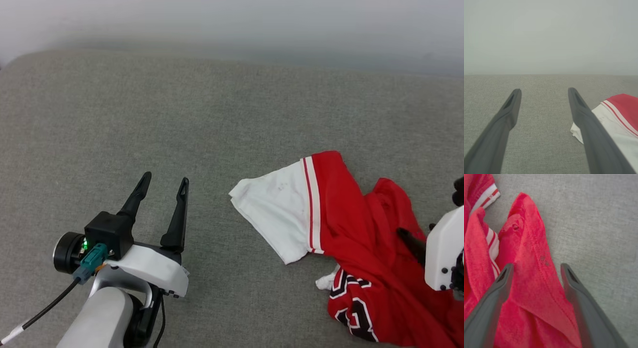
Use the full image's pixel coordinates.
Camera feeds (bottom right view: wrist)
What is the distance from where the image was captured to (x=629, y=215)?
136mm

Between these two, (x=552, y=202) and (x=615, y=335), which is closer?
(x=615, y=335)

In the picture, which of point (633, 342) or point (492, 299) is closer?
point (492, 299)

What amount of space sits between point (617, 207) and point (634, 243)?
44 millimetres

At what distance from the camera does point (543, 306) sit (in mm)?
113

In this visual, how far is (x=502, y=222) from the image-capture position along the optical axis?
0.136 meters

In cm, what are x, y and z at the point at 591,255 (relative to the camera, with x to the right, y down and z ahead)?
(4.1, -0.6, 12.9)

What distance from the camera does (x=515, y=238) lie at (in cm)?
12.7

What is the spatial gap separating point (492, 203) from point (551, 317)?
0.497ft

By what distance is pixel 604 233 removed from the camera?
132mm

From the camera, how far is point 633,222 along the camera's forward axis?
0.134 m

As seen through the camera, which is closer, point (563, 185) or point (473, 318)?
point (473, 318)

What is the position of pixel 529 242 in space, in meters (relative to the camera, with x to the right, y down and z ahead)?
(-0.022, -0.019, 0.118)

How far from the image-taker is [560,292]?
4.62 inches

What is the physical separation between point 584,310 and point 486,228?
4.55 inches

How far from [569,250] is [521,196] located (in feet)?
0.266

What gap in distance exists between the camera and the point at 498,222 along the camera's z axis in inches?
5.38

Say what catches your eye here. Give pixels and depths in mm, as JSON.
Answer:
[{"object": "cushion", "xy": [622, 234], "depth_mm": 132}]
